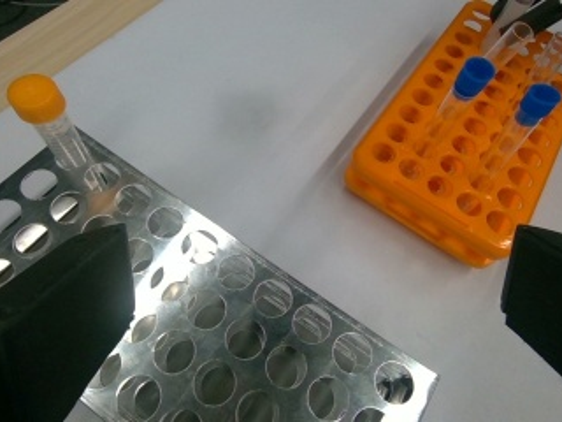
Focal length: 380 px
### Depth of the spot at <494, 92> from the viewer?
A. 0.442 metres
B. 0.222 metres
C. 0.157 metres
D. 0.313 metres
D.

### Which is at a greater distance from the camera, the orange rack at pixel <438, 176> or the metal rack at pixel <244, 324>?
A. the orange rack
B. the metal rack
A.

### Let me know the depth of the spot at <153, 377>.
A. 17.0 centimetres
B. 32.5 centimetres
A.

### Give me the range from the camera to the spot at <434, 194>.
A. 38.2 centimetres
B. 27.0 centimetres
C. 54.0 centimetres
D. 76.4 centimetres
B.

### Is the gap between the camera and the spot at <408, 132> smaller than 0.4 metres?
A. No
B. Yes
B.

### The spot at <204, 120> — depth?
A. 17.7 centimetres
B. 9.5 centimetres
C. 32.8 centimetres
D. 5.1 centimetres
C.

